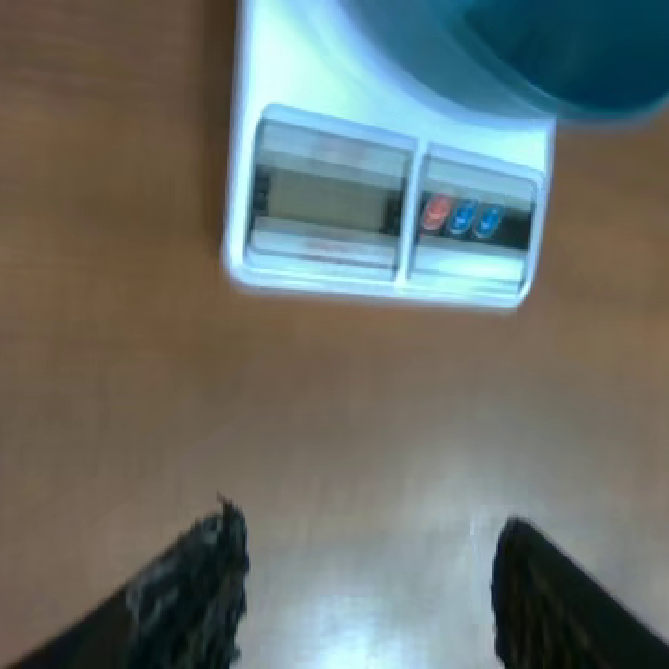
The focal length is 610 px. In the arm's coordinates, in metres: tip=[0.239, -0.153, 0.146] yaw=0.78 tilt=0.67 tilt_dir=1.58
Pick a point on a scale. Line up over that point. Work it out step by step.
Scale: pixel (389, 184)
Where the gripper would land: (177, 422)
Offset right in the image ≈ 0.081 m
Offset up in the image ≈ 0.099 m
Image right, in the arm's axes = (cos(yaw), sin(yaw)) = (cos(0.78), sin(0.78)) = (0.711, 0.703)
Image up, in the arm's axes = (-sin(yaw), cos(yaw)) = (-0.703, 0.711)
Move = offset right × image right + offset up × image up = 0.081 × (0.711, 0.703) + 0.099 × (-0.703, 0.711) = (-0.012, 0.127) m
New position = tip + move = (0.239, -0.153) + (-0.012, 0.127) = (0.227, -0.026) m
Length of the move = √((-0.012)² + 0.127²) = 0.128 m
Lined up before moving (within 0.02 m)? 0.128 ≥ 0.02, so no
